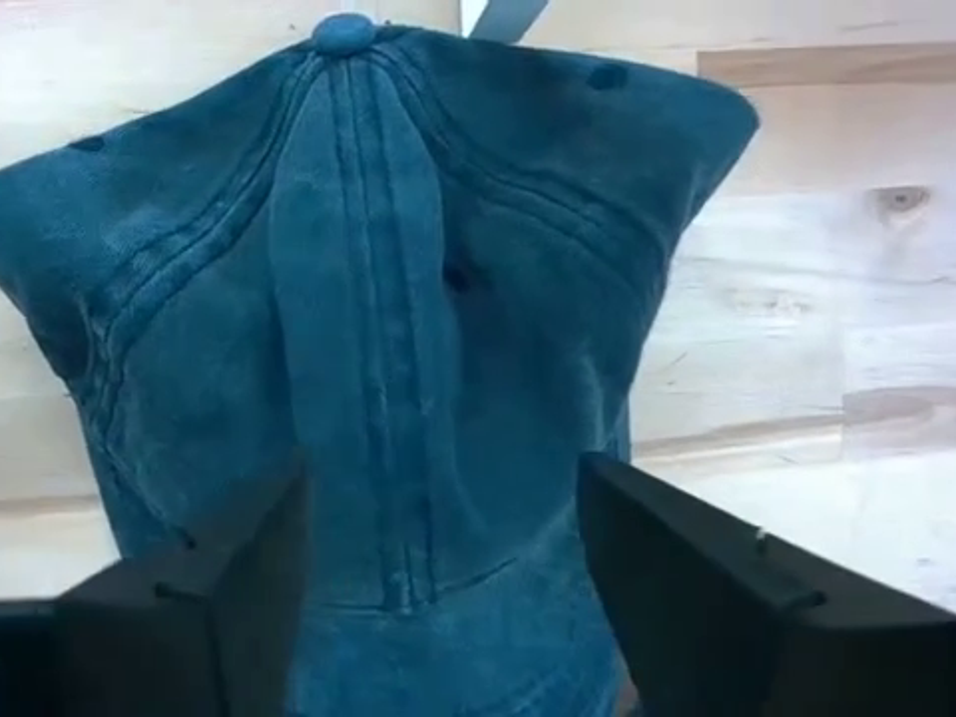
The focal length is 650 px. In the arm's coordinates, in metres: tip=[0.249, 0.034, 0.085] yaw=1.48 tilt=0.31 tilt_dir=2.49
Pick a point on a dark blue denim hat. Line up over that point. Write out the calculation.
Dark blue denim hat: pixel (333, 267)
Spot straight below the gripper: (400, 421)
Error right in the picture: about -0.016 m
Error up in the picture: about 0.039 m
Picture right, in the arm's axes = (cos(yaw), sin(yaw)) = (cos(1.48), sin(1.48)) = (0.091, 0.996)
Picture up, in the arm's axes = (-sin(yaw), cos(yaw)) = (-0.996, 0.091)
Move = error right * picture right + error up * picture up = -0.016 * (0.091, 0.996) + 0.039 * (-0.996, 0.091) = (-0.040, -0.012) m
New position = tip + move = (0.249, 0.034) + (-0.040, -0.012) = (0.209, 0.022) m
Distance to move = sqrt((-0.040)^2 + (-0.012)^2) = 0.042 m
Lined up already (within 0.02 m)? 0.042 >= 0.02, so no
